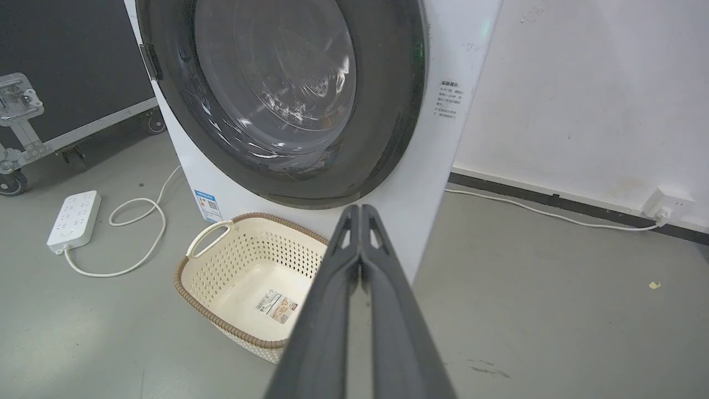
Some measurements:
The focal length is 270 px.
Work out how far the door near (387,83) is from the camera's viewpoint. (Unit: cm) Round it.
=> 34 cm
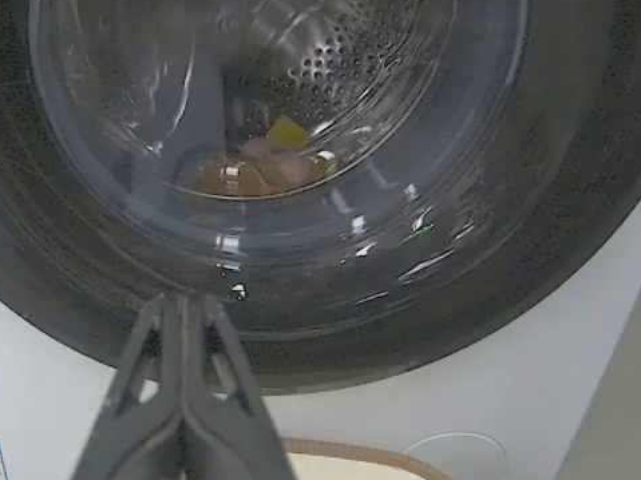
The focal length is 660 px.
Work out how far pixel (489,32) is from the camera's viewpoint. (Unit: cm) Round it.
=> 46 cm
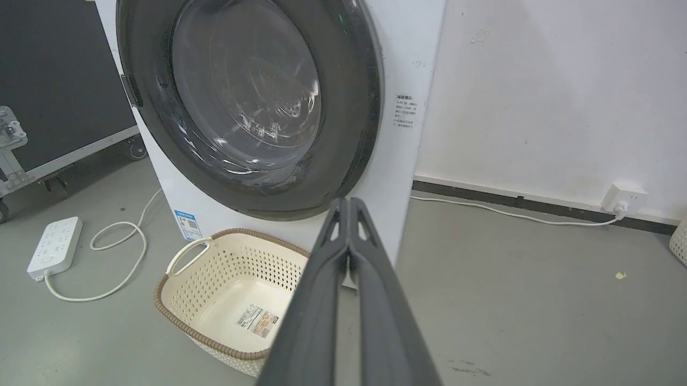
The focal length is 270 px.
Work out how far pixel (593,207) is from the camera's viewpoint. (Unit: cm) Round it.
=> 88 cm
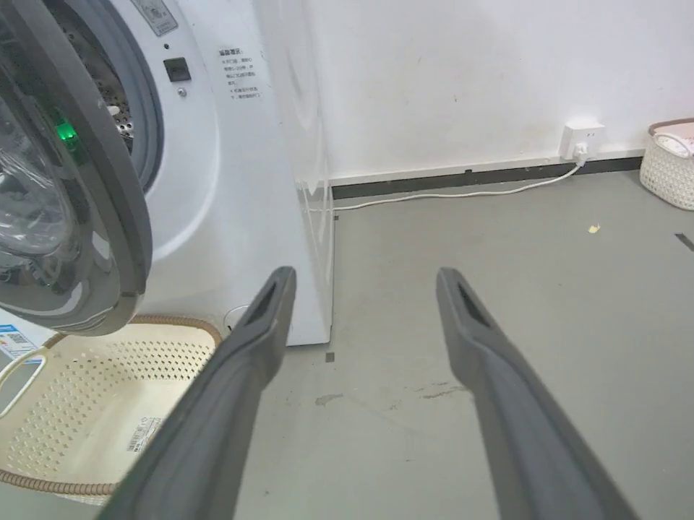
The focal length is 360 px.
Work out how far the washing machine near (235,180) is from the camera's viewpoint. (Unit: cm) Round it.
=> 42 cm
